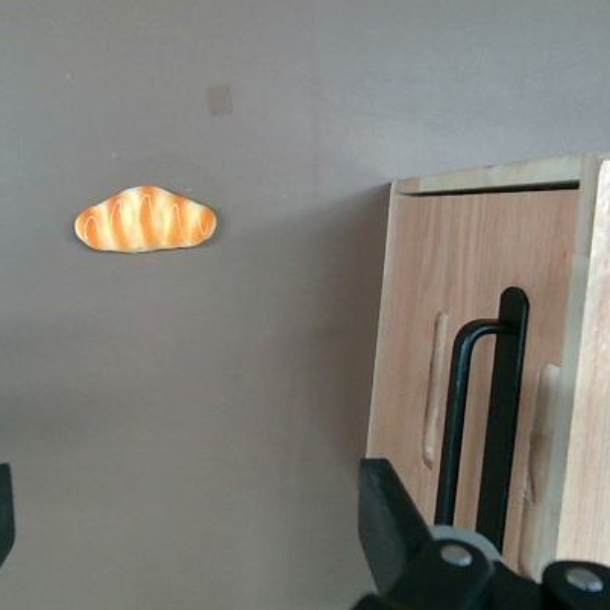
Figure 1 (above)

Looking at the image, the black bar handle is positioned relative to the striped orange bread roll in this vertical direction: down.
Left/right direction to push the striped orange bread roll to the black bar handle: right.
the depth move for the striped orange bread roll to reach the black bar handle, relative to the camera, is closer
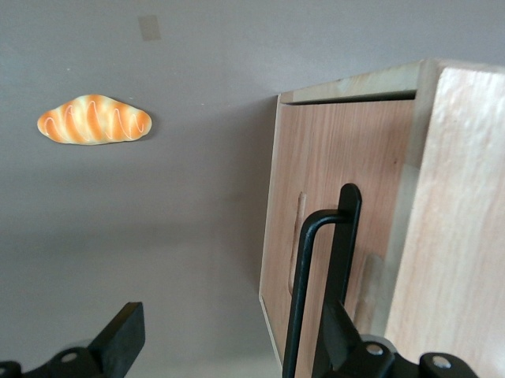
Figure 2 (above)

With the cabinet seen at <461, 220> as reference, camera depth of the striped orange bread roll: farther.
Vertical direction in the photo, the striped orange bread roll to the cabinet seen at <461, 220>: down.
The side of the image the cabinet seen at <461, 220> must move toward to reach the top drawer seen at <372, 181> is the left.
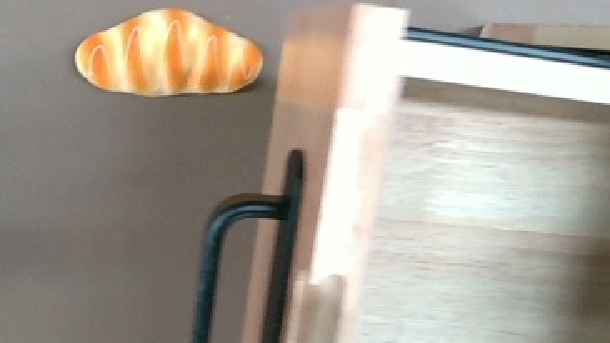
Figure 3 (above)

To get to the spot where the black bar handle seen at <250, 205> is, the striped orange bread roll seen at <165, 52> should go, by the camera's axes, 65mm right, 92mm down and 208mm back.
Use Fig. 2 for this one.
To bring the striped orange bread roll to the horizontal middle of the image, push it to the right.
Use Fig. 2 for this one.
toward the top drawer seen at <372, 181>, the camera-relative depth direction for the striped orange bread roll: closer
